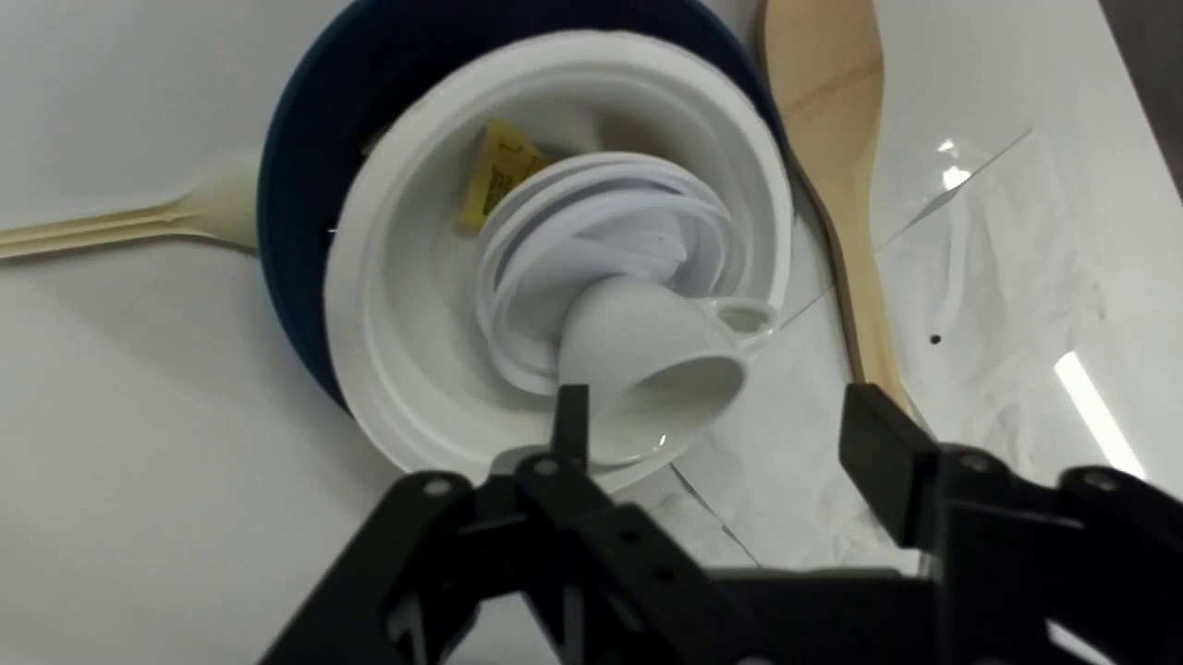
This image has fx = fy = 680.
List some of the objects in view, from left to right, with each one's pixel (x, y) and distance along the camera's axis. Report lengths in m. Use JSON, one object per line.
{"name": "beige plastic utensil", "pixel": [222, 207], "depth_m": 0.250}
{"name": "dark blue bowl", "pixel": [376, 58], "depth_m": 0.205}
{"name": "white bowl", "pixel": [407, 344], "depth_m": 0.212}
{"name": "yellow packet", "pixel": [506, 158], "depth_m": 0.208}
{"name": "white cup", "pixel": [658, 365], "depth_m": 0.195}
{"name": "wooden spoon", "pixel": [823, 58], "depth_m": 0.280}

